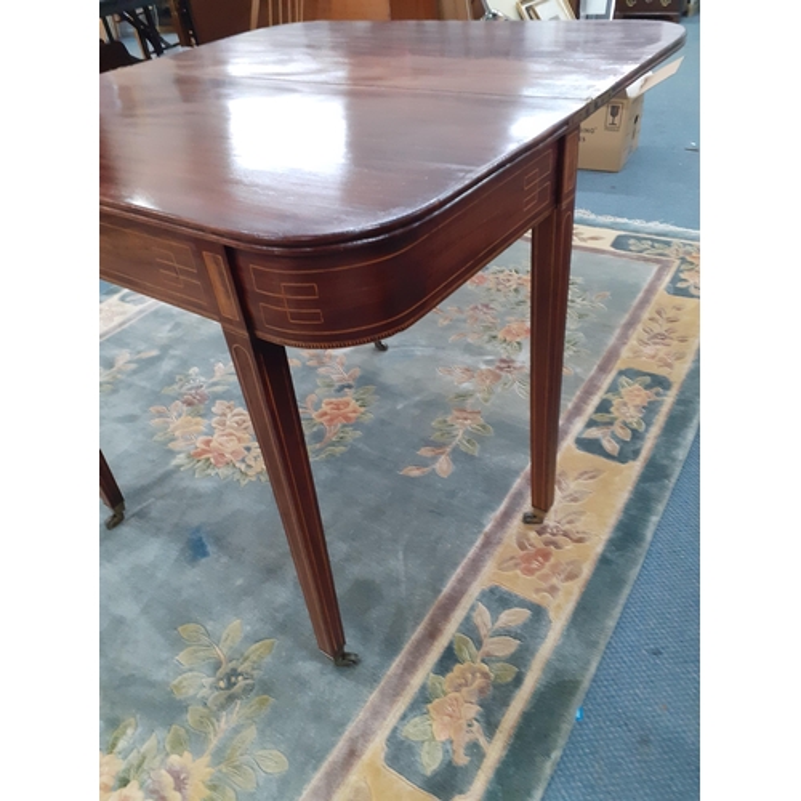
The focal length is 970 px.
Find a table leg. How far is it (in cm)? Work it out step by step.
Location: (550, 327)
Opposite edges: (537, 523), (563, 138)
Apparent size = sqrt((563 - 537)^2 + (523 - 138)^2) = 386 px
Real size ≈ 70.5 cm
Distance from the camera = focal length * real size / apparent size = 970 * 70.5 / 386 = 177.2 cm
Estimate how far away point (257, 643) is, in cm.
184.7
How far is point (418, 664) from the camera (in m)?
1.787
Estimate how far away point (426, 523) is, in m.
2.045
